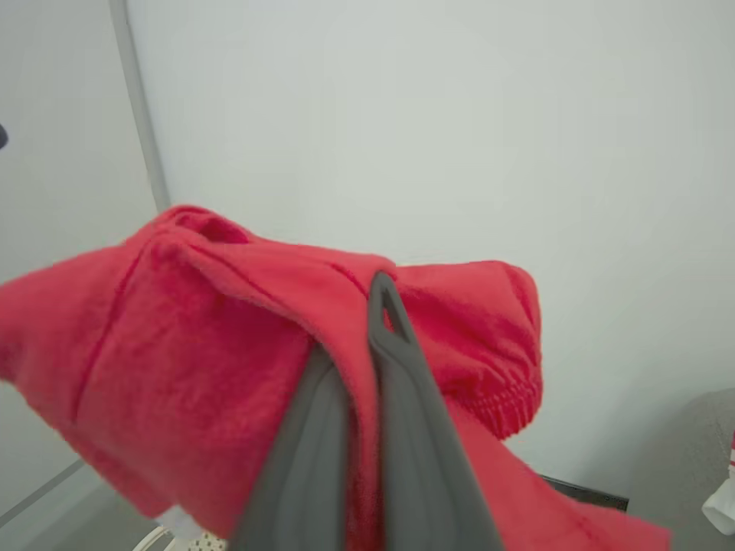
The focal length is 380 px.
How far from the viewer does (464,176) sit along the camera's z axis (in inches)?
19.42

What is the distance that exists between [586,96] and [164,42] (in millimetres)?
625

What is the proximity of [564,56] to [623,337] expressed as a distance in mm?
340

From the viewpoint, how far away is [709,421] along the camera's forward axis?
1.236 feet

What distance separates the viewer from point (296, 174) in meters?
0.592

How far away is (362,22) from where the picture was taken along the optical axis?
470 mm

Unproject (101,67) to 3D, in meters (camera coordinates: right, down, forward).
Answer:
(-0.438, -0.344, 0.585)

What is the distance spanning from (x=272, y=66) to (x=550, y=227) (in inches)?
17.38

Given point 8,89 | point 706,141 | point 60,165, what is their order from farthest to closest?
1. point 60,165
2. point 8,89
3. point 706,141

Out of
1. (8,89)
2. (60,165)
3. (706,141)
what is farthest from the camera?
(60,165)

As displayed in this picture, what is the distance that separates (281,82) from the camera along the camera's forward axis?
544 mm

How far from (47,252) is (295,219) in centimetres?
39.1

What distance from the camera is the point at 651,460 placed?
44.4cm

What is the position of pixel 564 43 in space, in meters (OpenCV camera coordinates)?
(0.207, -0.243, 0.399)

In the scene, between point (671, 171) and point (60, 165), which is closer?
point (671, 171)

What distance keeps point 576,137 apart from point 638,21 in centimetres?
11.7

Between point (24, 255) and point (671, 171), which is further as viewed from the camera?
point (24, 255)

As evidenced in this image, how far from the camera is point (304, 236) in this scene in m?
0.632

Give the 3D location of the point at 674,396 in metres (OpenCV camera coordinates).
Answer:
(0.387, 0.153, 0.486)

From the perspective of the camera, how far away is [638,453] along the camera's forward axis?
53.1 cm

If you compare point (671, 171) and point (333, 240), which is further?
point (333, 240)

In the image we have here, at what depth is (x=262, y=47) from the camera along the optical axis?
534 mm

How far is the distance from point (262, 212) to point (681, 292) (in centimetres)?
59.2
